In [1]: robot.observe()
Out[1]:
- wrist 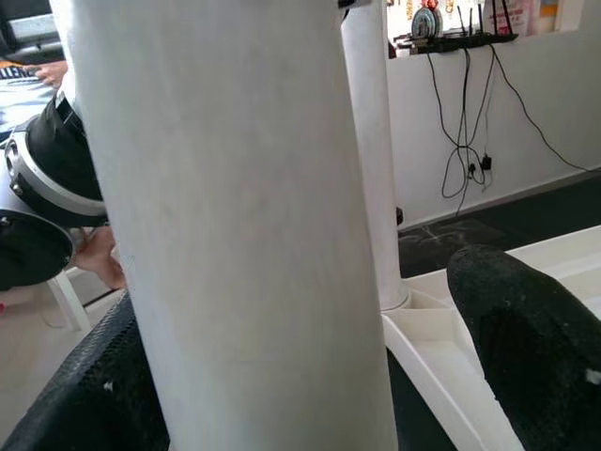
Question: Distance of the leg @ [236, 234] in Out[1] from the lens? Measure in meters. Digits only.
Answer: 0.054

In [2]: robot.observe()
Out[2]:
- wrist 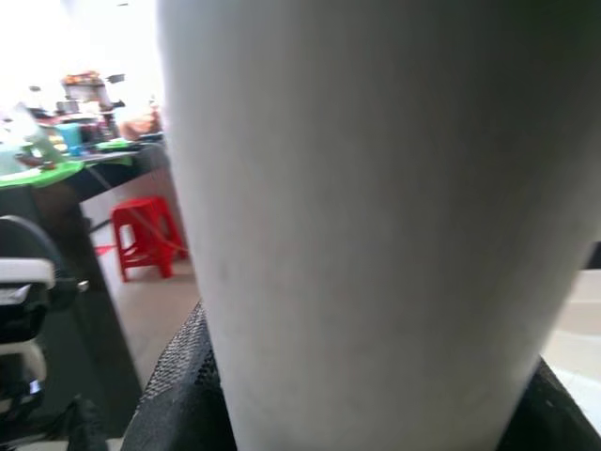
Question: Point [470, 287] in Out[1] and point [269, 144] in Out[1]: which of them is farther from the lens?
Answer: point [470, 287] in Out[1]

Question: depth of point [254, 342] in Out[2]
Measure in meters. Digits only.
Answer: 0.061

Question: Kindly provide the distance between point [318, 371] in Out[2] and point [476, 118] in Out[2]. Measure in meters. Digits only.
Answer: 0.043

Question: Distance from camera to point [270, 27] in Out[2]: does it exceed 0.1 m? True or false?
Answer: False.

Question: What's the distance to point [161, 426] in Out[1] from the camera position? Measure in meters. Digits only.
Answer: 0.067

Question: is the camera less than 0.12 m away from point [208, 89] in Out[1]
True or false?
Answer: True.

